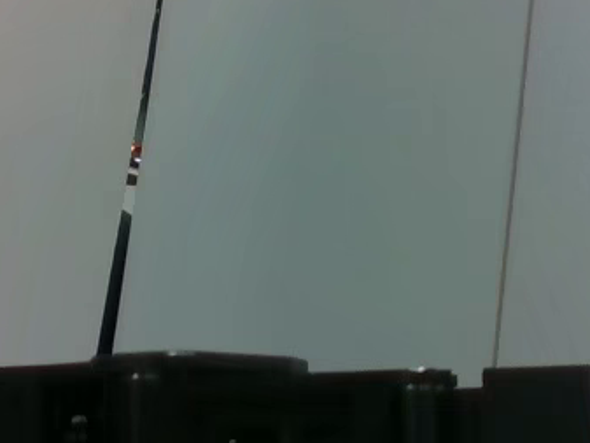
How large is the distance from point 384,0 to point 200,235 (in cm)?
22.5

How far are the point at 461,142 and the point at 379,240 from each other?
3.15 inches

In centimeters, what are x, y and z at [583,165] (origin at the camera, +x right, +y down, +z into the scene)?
(14.4, -2.8, 52.9)

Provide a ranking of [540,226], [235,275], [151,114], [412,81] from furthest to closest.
[151,114] → [235,275] → [412,81] → [540,226]

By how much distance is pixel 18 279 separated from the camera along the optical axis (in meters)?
0.805

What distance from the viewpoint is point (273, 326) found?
0.696 m

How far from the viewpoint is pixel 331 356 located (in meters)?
0.647

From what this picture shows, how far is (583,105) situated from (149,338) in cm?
40.1

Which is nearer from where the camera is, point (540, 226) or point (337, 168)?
point (540, 226)

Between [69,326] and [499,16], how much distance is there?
425mm

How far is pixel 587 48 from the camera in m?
0.543

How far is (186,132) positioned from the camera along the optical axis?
2.687ft

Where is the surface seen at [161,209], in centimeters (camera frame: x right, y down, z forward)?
(-10.4, -1.0, 82.8)

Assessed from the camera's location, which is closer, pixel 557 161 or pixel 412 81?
pixel 557 161

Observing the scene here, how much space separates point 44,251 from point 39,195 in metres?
0.043

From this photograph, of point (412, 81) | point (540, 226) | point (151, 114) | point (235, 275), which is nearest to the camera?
point (540, 226)

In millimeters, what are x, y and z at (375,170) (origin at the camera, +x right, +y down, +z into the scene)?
(49, -31, 648)

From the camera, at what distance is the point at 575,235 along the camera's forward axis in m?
0.524

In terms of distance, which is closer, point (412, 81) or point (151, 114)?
point (412, 81)

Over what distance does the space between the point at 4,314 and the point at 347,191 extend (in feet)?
0.975

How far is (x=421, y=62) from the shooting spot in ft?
2.081

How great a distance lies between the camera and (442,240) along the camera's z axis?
0.594 meters

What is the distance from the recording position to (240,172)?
2.485 ft
